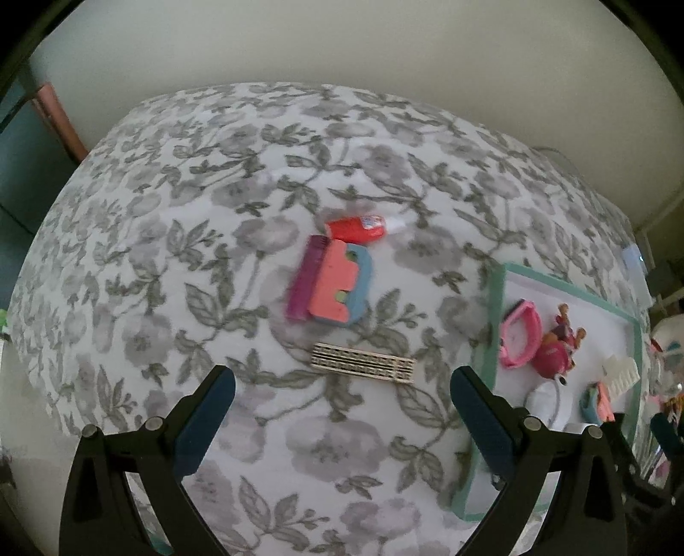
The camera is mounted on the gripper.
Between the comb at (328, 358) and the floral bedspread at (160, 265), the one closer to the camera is the comb.
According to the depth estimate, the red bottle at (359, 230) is 9.2 in from the camera.
